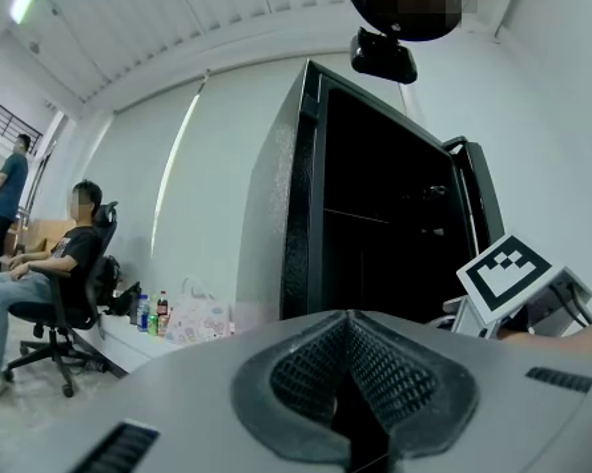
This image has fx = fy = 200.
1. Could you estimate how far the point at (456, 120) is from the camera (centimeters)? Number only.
78.3
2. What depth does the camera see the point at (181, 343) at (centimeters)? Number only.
104.4
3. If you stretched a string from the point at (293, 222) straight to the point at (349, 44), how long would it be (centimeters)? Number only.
220.6
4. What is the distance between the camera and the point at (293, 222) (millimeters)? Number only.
159
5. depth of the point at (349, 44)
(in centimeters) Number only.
135.6
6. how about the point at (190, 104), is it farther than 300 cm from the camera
no
